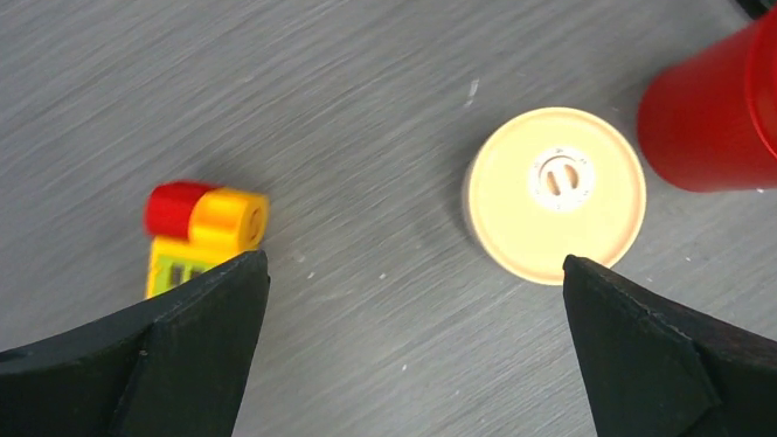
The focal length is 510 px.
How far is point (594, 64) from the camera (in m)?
0.401
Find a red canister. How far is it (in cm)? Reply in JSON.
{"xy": [748, 122], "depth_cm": 26.4}
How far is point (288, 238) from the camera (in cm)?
39.8
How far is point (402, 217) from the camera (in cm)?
39.8
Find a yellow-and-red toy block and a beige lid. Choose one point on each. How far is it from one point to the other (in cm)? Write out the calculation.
Yellow-and-red toy block: at (205, 217), depth: about 34.0 cm
Beige lid: at (555, 188), depth: about 32.8 cm
Offset across the image: about 23.4 cm
Depth offset = 34.0 - 32.8 = 1.2 cm
Distance = sqrt(offset across the image^2 + depth offset^2) = sqrt(23.4^2 + 1.2^2) = 23.4 cm
